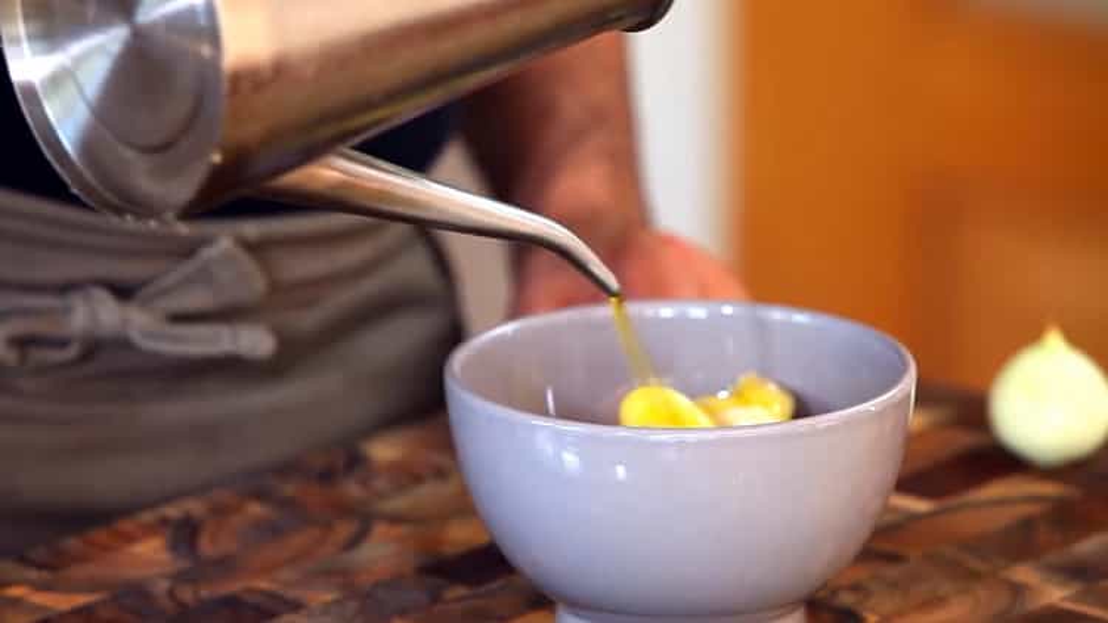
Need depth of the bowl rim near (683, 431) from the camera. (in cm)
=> 72.0cm
